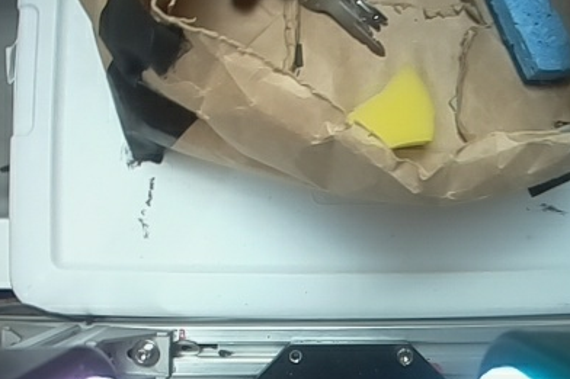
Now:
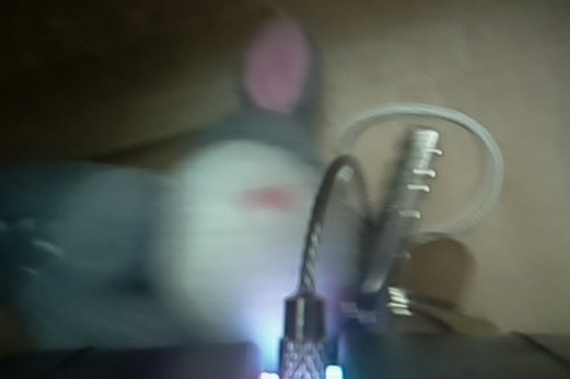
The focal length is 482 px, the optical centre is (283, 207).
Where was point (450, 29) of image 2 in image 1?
out of view
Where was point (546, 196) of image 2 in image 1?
out of view
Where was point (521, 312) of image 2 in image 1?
out of view
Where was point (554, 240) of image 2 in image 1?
out of view
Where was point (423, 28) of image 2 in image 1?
out of view
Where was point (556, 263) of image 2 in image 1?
out of view
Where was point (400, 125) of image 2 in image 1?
out of view
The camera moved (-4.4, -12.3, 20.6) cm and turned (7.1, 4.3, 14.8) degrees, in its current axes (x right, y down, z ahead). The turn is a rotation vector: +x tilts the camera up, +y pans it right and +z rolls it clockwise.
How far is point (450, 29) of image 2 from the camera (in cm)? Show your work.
Same point in image 1: out of view, so can't triangulate
Depth by eye ≈ 10.2 cm
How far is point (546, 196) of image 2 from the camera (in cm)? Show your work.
Same point in image 1: out of view, so can't triangulate
Depth by eye ≈ 10.1 cm
